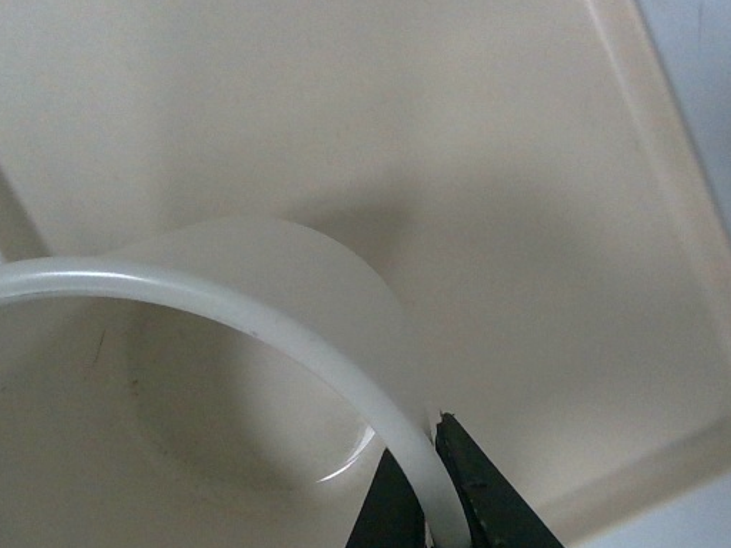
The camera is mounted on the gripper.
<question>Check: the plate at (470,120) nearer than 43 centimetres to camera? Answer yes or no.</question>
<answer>Yes.</answer>
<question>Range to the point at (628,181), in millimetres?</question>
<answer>205 millimetres.</answer>
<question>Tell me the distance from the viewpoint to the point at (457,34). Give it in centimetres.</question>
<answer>19.8 centimetres.</answer>
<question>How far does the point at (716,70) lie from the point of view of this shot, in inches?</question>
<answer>8.1 inches.</answer>
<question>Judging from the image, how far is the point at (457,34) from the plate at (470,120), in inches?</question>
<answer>1.1 inches.</answer>
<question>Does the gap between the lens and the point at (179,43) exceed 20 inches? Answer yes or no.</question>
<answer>No.</answer>
